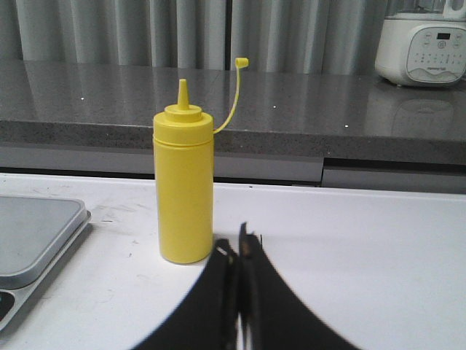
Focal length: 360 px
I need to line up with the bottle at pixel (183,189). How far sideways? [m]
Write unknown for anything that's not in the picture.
left by 0.053
